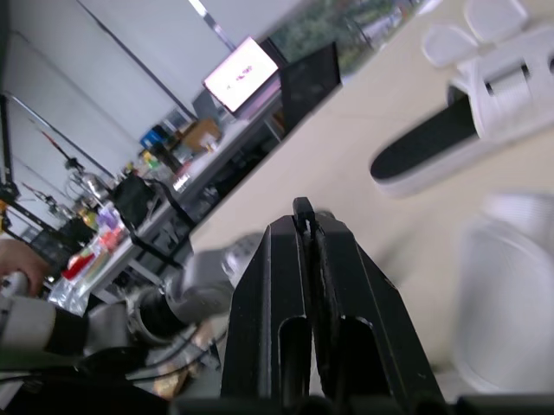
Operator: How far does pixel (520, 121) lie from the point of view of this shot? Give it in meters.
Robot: 0.281 m
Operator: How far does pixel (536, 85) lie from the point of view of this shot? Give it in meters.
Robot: 0.266 m
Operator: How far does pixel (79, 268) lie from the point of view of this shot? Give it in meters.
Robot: 1.302 m
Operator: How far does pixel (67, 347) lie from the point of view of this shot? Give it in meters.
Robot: 0.327 m
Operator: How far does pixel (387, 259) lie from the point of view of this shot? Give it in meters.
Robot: 0.308 m
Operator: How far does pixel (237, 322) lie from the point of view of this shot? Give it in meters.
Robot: 0.063 m
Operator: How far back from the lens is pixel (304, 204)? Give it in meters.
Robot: 0.098 m
